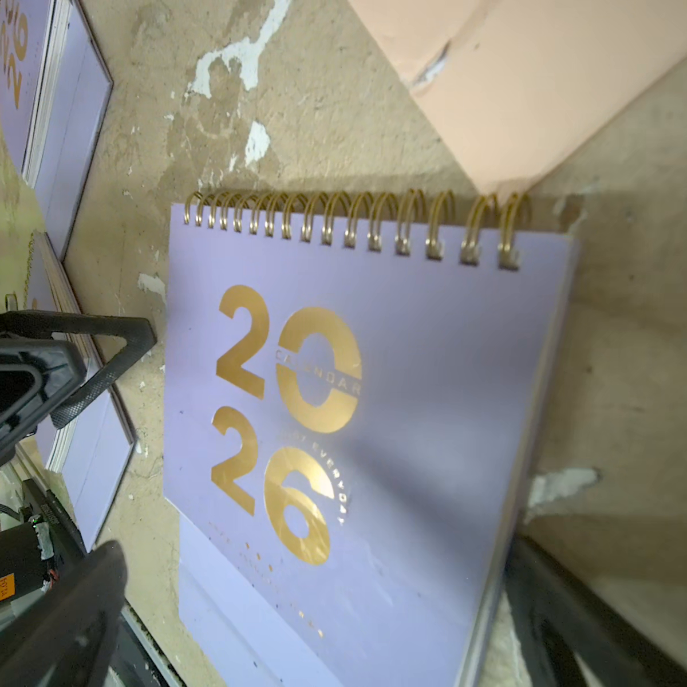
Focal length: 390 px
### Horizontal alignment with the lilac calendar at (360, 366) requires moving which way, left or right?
Right, no doubt.

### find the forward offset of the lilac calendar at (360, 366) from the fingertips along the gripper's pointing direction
About 37 millimeters, forward only.

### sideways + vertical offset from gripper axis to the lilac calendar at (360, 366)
You'd move 13 millimeters right and 31 millimeters up.

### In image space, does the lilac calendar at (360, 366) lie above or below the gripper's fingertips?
The lilac calendar at (360, 366) appears above the gripper's fingertips in the camera image.

